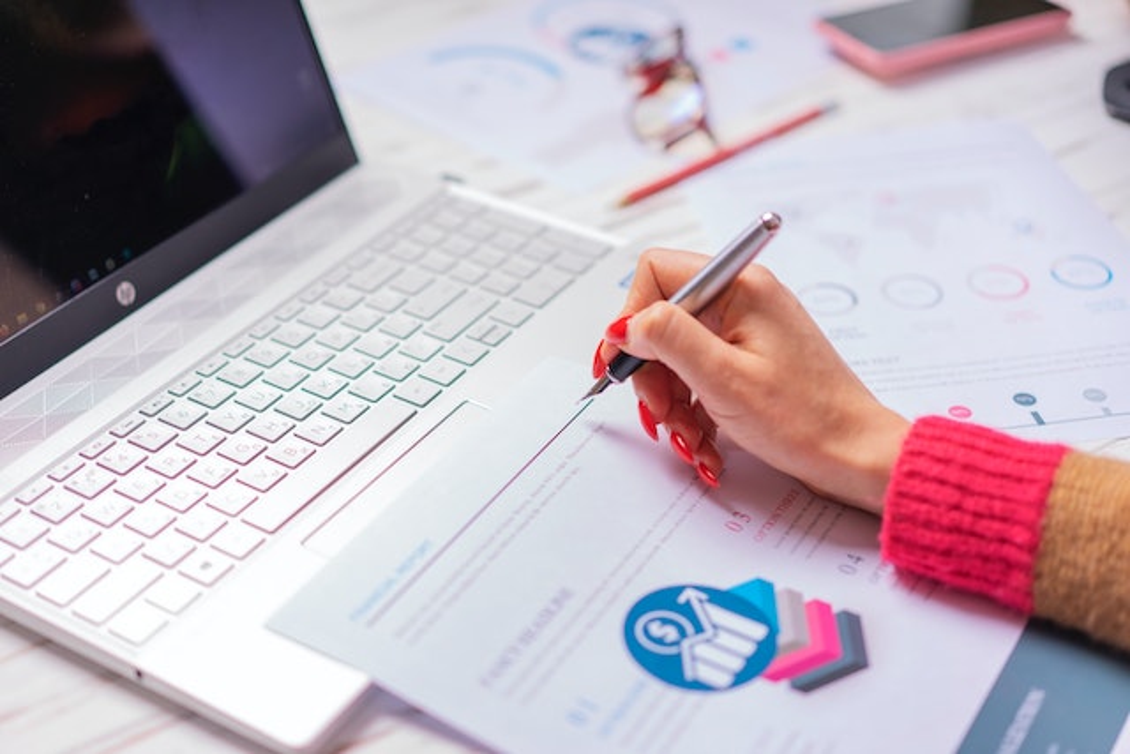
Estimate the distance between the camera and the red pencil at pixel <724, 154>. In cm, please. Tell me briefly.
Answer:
104.8 cm from the camera.
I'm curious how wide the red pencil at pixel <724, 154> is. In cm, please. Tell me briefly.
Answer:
That'd be about 0.8 cm.
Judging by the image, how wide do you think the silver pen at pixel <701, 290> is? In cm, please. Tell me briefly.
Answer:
I'd put it at 1.3 cm.
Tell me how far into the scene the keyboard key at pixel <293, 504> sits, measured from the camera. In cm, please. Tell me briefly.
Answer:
Its depth is about 78.1 cm.
